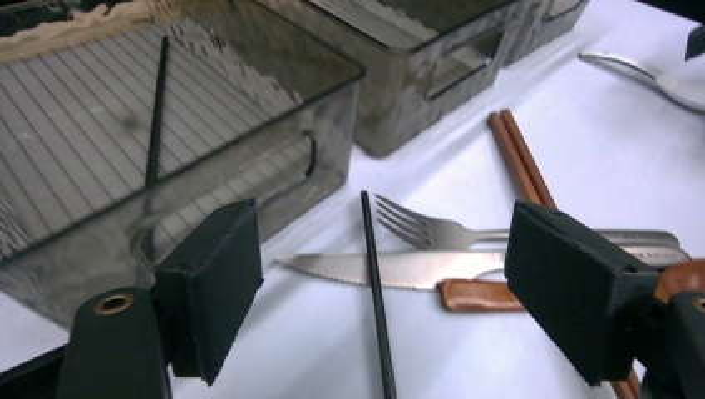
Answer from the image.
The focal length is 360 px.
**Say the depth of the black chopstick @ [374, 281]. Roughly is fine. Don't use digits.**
Eighteen centimetres

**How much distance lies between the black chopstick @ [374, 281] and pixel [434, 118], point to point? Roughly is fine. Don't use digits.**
Fourteen centimetres

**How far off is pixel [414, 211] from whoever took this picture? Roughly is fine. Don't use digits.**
Twenty-two centimetres

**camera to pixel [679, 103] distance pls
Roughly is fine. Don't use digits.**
Thirty-two centimetres

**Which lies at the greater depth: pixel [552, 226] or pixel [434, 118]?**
Pixel [434, 118]

